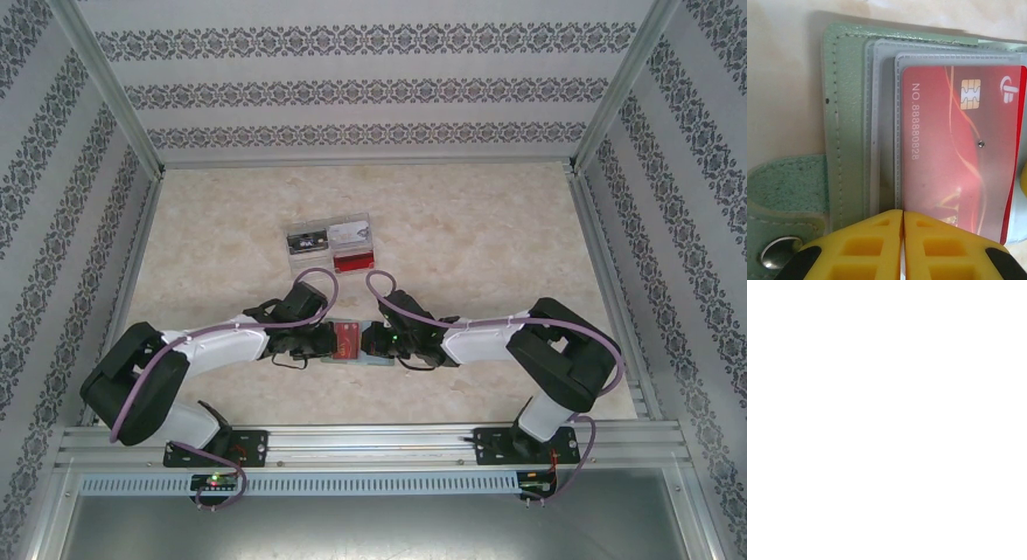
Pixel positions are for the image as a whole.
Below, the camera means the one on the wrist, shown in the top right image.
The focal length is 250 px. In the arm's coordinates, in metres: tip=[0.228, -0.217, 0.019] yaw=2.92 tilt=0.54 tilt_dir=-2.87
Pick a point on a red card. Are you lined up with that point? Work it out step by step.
Red card: at (955, 156)
Going straight down, the gripper lands at: (894, 212)
Offset right in the picture ≈ 0.019 m
Offset up in the picture ≈ 0.025 m
Picture right, in the arm's axes = (cos(yaw), sin(yaw)) = (cos(2.92), sin(2.92)) = (-0.976, 0.220)
Picture up, in the arm's axes = (-sin(yaw), cos(yaw)) = (-0.220, -0.976)
Move = offset right * picture right + offset up * picture up = 0.019 * (-0.976, 0.220) + 0.025 * (-0.220, -0.976) = (-0.024, -0.020) m
Target = tip + move = (0.228, -0.217) + (-0.024, -0.020) = (0.204, -0.237) m
Length of the move = sqrt((-0.024)^2 + (-0.020)^2) = 0.031 m
Lined up (within 0.02 m)? 0.031 >= 0.02, so no
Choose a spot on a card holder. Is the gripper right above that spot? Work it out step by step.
Card holder: at (846, 106)
Going straight down, the gripper lands at: (894, 212)
Offset right in the picture ≈ -0.019 m
Offset up in the picture ≈ 0.045 m
Picture right, in the arm's axes = (cos(yaw), sin(yaw)) = (cos(2.92), sin(2.92)) = (-0.976, 0.220)
Picture up, in the arm's axes = (-sin(yaw), cos(yaw)) = (-0.220, -0.976)
Move = offset right * picture right + offset up * picture up = -0.019 * (-0.976, 0.220) + 0.045 * (-0.220, -0.976) = (0.009, -0.048) m
Target = tip + move = (0.228, -0.217) + (0.009, -0.048) = (0.237, -0.265) m
Length of the move = sqrt(0.009^2 + (-0.048)^2) = 0.049 m
Lined up (within 0.02 m)? 0.049 >= 0.02, so no
